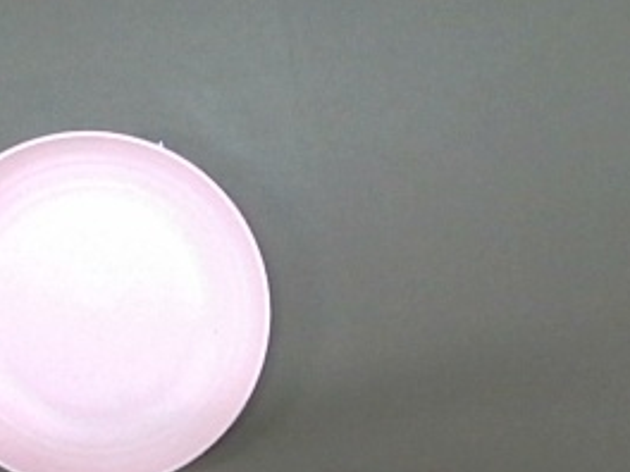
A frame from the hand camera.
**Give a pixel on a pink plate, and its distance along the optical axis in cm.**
(91, 311), 51 cm

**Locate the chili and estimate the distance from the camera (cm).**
Can't see any chili

